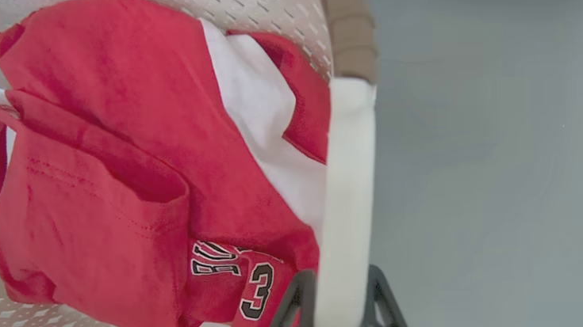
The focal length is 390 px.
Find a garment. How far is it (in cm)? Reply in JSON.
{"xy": [163, 116], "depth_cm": 16.8}
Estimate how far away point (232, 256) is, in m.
0.175
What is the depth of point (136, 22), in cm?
16.2
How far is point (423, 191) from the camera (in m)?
0.340
